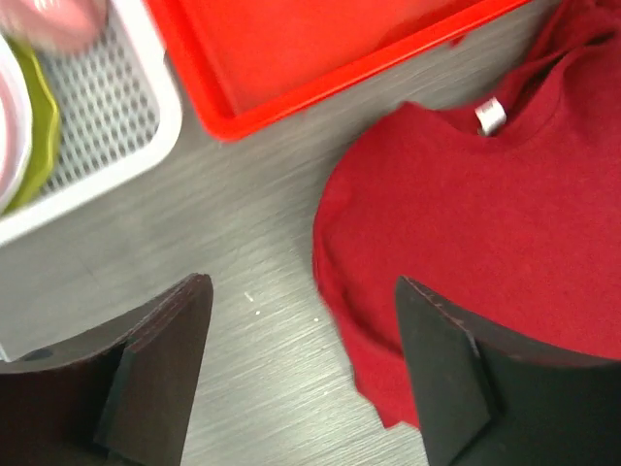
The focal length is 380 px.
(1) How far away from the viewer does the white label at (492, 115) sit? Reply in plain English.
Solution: Somewhere near 0.309m.
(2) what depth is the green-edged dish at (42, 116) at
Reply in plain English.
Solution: Around 0.313m.
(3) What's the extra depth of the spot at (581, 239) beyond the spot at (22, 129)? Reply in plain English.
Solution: Close to 0.055m.
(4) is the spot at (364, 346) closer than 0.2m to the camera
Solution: No
